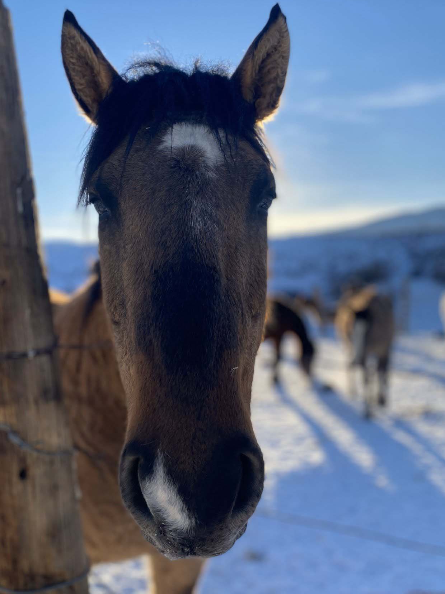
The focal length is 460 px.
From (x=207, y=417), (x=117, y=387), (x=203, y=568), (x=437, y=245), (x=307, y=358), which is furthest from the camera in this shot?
(x=437, y=245)

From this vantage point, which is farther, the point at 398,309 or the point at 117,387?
the point at 398,309

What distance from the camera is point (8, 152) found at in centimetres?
164

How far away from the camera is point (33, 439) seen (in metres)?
1.64

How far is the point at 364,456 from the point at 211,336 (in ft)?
20.2

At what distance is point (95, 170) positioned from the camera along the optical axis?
1576 millimetres

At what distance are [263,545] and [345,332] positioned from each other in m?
7.48

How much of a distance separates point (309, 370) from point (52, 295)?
770 centimetres

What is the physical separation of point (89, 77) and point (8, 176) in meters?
0.47

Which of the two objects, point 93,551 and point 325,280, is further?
point 325,280

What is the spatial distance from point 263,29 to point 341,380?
10.4 metres

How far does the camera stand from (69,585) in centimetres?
165

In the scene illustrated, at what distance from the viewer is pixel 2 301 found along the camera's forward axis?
161 centimetres

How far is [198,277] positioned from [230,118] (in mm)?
620

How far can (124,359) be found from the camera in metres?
1.46

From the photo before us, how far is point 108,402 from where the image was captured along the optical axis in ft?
6.64

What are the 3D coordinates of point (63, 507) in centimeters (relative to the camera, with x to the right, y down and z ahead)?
(-59, 77, 169)

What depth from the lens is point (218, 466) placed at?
106 centimetres

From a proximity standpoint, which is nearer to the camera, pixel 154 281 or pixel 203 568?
pixel 154 281

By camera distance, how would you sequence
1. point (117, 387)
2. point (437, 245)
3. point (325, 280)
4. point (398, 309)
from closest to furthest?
point (117, 387)
point (398, 309)
point (325, 280)
point (437, 245)

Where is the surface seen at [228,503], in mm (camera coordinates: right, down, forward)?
(14, 473, 1055)

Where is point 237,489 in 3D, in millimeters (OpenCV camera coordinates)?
(33, 447, 1071)

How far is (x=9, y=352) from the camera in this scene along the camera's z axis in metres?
1.62
